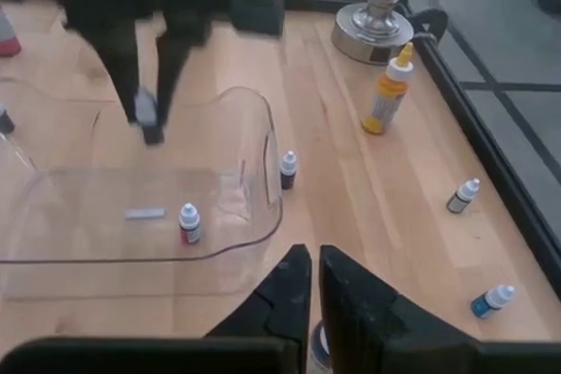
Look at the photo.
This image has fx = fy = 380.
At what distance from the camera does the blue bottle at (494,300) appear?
32.5 cm.

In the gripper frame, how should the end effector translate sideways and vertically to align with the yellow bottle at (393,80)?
Right 12.5 cm, up 4.3 cm.

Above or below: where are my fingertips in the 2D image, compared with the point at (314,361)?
Above.

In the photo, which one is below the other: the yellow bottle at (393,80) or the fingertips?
The fingertips.

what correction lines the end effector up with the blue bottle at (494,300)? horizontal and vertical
Right 18.1 cm, down 13.3 cm.

